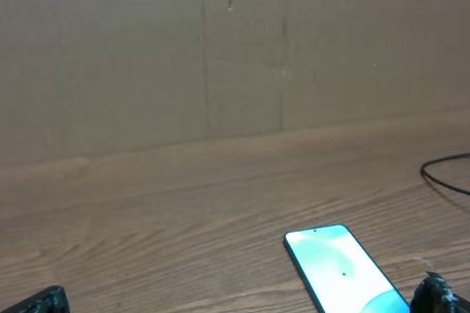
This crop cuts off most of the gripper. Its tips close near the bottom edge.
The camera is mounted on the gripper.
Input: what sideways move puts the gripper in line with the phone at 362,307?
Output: Right: 11.3 cm.
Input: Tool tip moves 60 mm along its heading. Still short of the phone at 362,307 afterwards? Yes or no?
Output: Yes.
